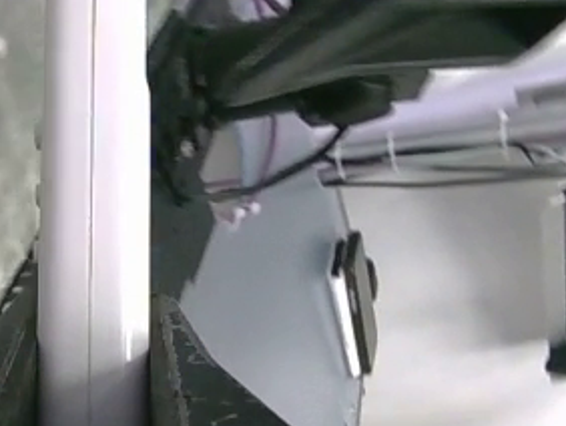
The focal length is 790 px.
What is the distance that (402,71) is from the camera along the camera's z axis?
0.601 feet

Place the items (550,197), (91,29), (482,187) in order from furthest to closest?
(482,187) > (550,197) > (91,29)

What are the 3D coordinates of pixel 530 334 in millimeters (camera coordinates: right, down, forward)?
(324, 162, 1121)

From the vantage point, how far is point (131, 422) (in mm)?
84

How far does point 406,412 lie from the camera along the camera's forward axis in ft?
3.943

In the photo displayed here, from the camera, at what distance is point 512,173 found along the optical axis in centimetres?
81.4

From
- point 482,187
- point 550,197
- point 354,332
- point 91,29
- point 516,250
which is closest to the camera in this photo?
point 91,29

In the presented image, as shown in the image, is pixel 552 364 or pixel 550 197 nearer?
pixel 550 197

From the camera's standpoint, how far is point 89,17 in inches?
4.53

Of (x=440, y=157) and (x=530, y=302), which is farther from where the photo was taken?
(x=530, y=302)

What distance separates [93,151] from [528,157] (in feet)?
2.482

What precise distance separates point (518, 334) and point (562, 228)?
37.9 centimetres

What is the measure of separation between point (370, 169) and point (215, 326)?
0.376 meters

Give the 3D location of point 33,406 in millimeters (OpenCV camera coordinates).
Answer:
(-28, 22, 87)

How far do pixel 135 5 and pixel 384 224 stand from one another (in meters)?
0.915

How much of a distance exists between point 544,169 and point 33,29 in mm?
582

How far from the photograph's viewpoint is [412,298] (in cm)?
110.5

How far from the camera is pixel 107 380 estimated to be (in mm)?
99

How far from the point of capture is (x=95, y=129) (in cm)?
11.3

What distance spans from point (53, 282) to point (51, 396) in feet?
0.078

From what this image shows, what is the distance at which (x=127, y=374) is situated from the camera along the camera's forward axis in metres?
0.101

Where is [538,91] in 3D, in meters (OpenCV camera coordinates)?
(0.251, -0.122, 0.843)

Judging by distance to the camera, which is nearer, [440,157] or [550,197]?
[550,197]
